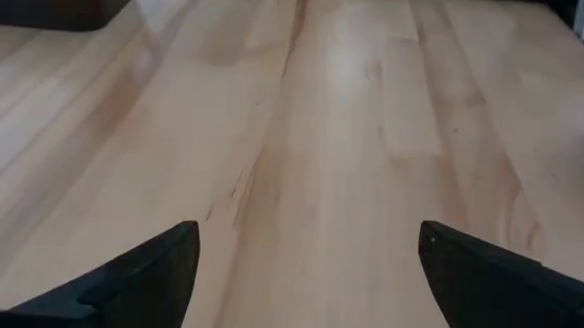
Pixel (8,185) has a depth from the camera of 8.5in.
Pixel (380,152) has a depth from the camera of 10.4in.
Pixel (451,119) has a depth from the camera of 11.8in.
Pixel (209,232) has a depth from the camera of 8.0in.
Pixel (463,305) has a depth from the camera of 3.4in.
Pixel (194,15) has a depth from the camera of 16.0in.
